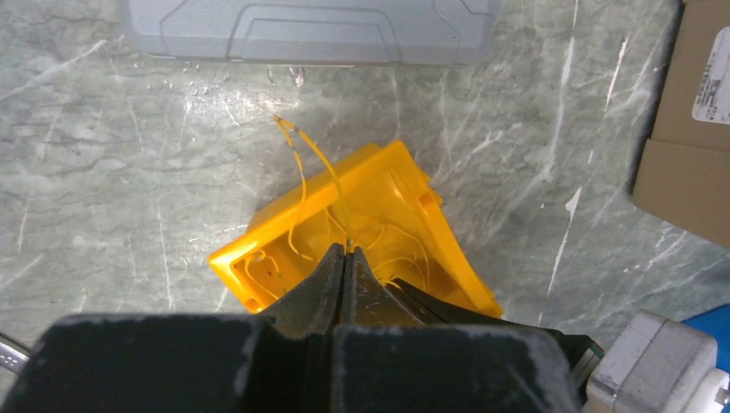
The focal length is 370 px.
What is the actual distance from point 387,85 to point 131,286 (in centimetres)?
23.8

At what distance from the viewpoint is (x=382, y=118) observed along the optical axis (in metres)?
0.258

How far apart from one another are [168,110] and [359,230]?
0.151 metres

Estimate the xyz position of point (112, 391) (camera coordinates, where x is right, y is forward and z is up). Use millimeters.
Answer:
(-21, 30, -15)

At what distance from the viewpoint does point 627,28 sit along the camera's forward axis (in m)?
0.259

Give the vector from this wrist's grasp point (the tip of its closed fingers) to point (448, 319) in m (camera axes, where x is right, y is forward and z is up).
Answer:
(0.057, 0.077, -0.050)

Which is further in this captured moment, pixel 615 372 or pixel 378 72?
pixel 378 72

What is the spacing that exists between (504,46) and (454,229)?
13.6 centimetres

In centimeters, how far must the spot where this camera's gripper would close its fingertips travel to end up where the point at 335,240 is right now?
12.6

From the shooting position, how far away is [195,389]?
30 millimetres

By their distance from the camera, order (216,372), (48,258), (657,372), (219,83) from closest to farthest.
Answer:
1. (216,372)
2. (657,372)
3. (219,83)
4. (48,258)

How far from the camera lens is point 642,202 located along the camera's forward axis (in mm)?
283

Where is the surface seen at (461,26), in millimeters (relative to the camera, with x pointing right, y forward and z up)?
(53, 200, 99)

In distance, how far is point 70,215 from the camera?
25.3 cm

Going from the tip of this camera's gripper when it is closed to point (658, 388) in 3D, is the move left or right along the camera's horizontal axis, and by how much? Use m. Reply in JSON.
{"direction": "right", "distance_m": 0.102}

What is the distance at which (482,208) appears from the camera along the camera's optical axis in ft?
0.951

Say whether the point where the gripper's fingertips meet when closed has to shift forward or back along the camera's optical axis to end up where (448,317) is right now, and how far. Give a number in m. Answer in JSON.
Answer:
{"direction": "forward", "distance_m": 0.078}

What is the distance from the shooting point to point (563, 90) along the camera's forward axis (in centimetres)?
26.8

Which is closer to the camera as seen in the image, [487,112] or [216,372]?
[216,372]

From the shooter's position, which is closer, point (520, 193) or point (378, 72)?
point (378, 72)

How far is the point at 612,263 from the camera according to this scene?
0.322 m

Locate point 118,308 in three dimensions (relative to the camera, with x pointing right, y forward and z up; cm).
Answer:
(-18.7, 28.0, -7.6)

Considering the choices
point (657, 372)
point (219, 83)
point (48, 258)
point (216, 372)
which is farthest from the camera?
point (48, 258)

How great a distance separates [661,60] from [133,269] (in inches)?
16.43

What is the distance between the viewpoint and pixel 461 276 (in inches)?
8.57

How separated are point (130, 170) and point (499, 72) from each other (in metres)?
0.262

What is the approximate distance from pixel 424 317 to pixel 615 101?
0.707 ft
